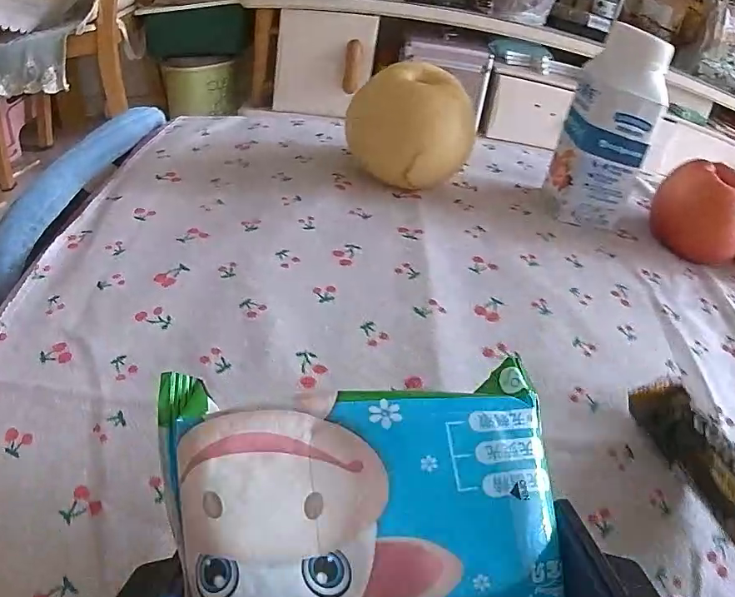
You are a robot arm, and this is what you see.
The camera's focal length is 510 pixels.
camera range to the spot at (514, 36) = 114 cm
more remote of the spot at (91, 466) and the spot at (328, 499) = the spot at (91, 466)
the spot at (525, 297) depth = 25 cm
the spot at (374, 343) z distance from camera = 21 cm
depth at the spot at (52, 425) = 16 cm
